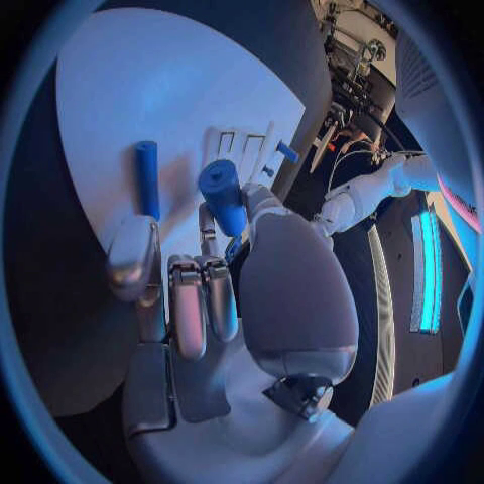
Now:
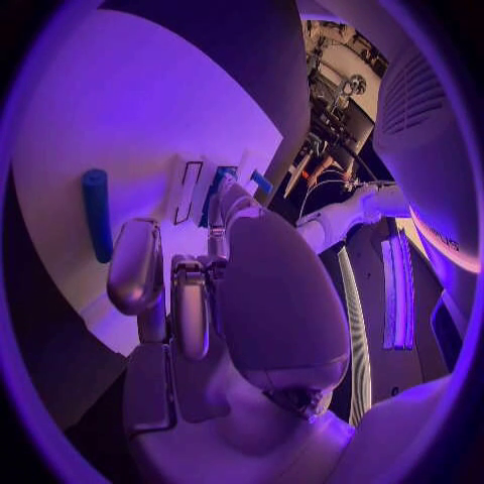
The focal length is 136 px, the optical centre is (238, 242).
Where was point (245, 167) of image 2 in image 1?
[271, 138]
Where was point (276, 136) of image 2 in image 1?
[299, 107]
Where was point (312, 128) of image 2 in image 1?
[334, 98]
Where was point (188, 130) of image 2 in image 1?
[220, 105]
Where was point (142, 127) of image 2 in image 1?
[182, 104]
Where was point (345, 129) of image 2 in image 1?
[368, 97]
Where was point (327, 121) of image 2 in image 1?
[350, 89]
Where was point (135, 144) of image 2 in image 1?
[177, 118]
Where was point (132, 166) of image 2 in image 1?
[175, 137]
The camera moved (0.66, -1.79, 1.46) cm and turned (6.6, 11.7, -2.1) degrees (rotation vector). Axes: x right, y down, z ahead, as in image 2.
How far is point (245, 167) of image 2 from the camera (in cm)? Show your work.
In image 1: (271, 138)
Lens distortion: too large to triangulate
Depth by eye ~ 22.6 cm
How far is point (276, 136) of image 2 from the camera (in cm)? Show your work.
In image 1: (299, 107)
Lens distortion: too large to triangulate
Depth by eye ~ 26.0 cm
